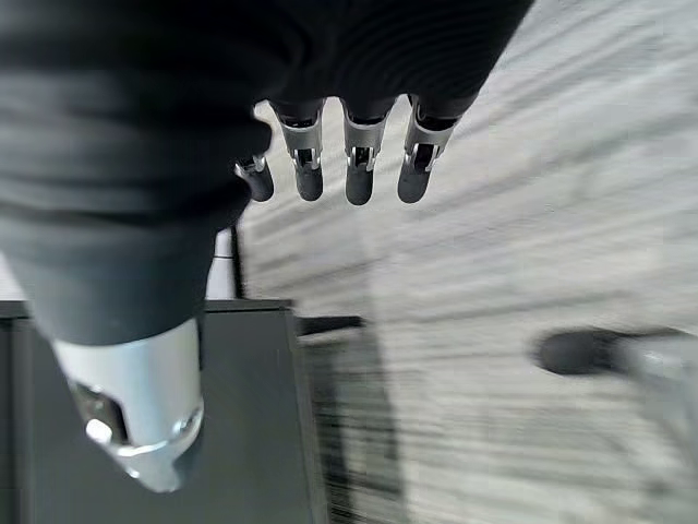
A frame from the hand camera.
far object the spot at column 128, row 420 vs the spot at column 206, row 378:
The spot at column 206, row 378.
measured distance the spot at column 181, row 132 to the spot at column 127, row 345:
4.1 centimetres.
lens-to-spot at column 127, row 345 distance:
6.6 centimetres.
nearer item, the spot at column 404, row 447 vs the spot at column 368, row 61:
The spot at column 368, row 61.
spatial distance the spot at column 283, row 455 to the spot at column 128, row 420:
49.3 centimetres.
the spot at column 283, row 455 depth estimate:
50.6 centimetres.
